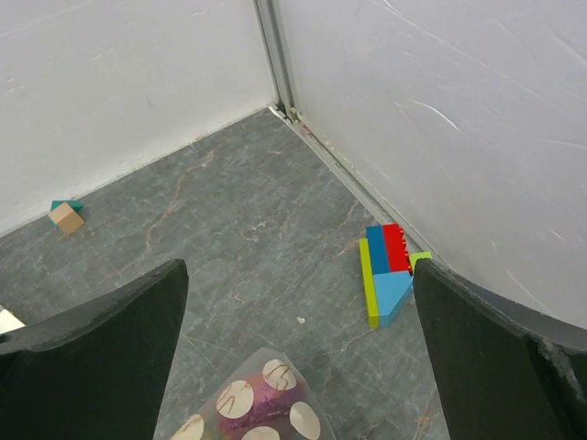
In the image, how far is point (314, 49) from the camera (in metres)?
0.54

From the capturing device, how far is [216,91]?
0.66 m

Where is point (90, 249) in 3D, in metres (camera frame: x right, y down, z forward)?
(-0.285, 0.042, 0.562)

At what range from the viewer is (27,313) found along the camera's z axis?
0.52m

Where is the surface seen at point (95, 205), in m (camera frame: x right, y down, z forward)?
(-0.303, -0.022, 0.616)

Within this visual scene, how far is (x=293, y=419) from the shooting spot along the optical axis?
0.29 meters

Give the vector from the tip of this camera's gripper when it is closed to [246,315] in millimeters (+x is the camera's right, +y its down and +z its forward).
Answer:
(-56, 93, 307)

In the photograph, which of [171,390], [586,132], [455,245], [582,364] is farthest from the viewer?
[455,245]

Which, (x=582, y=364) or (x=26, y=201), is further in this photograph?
(x=26, y=201)

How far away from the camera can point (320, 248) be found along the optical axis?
49.3 cm

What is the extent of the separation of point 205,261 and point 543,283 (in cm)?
37.5

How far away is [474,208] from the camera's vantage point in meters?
0.38

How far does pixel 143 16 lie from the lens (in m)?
0.54

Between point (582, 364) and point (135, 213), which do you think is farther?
point (135, 213)

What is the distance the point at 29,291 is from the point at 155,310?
20.81 inches

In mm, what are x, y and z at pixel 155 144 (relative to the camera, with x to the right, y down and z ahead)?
(-229, -126, 666)

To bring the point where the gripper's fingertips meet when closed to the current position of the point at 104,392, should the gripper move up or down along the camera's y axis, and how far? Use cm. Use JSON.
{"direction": "down", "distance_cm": 2.1}

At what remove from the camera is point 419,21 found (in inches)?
12.96

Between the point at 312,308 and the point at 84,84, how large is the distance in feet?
1.45

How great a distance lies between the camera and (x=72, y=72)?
546mm

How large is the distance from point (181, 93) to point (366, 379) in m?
0.50

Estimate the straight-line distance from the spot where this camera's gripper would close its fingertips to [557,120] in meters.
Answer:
0.22

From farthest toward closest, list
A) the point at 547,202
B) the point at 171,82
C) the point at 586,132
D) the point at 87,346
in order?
the point at 171,82, the point at 547,202, the point at 586,132, the point at 87,346

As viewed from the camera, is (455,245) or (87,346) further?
(455,245)

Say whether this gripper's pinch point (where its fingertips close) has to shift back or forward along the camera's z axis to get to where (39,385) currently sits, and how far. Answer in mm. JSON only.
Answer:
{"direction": "back", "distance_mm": 82}

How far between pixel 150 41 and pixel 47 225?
31.6cm

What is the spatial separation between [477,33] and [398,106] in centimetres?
14.0
